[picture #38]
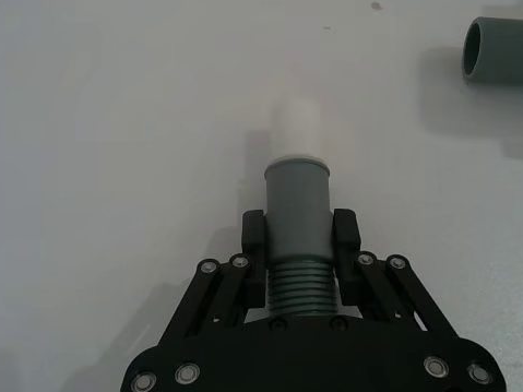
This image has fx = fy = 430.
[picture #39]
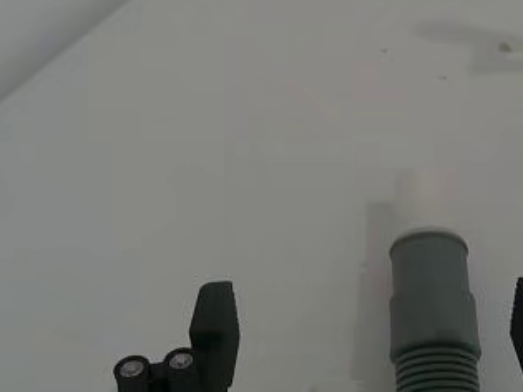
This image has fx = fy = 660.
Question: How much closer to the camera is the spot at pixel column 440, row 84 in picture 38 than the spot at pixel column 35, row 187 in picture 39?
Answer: 45 millimetres

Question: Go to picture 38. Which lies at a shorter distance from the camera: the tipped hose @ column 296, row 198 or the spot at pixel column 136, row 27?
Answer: the tipped hose @ column 296, row 198

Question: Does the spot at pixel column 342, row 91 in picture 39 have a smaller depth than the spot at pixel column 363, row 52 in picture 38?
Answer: no

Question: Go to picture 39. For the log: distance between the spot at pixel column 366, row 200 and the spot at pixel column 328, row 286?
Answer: 38 millimetres

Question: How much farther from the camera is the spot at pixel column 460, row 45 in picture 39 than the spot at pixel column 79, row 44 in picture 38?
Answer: 50 millimetres

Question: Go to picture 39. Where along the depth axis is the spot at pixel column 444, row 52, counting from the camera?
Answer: 283 millimetres

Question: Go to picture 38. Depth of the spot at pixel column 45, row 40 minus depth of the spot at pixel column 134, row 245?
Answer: 48 millimetres

